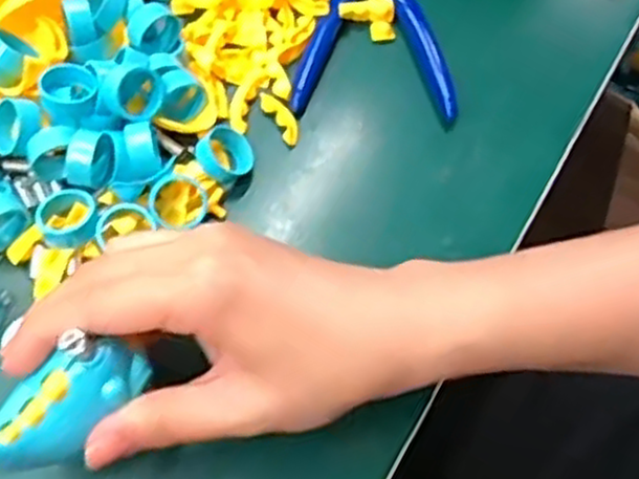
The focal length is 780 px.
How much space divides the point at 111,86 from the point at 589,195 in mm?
379

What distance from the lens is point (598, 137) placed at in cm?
54.2

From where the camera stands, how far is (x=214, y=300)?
0.826 feet

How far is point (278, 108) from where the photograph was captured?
37.7 centimetres

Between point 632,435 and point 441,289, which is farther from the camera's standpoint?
point 632,435

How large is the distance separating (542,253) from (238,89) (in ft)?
0.55

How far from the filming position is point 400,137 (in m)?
0.38

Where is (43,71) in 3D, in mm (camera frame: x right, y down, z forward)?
(-125, -76, 344)

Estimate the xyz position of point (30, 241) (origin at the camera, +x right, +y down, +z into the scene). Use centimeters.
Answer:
(-12.7, 0.0, 34.3)

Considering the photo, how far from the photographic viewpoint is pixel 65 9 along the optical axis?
35.6 centimetres

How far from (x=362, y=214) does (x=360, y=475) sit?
118 mm

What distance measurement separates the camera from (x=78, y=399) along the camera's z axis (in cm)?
26.7

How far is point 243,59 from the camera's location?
38.5 centimetres

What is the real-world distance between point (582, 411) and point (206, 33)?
0.870 ft

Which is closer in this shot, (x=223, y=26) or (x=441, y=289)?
(x=441, y=289)

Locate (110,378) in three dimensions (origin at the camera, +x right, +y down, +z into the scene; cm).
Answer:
(-7.1, 4.6, 26.9)

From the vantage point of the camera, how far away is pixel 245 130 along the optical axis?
0.37 meters

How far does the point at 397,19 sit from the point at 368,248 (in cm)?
12.8

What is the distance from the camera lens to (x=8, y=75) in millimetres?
349

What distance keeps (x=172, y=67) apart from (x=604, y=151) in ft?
1.09
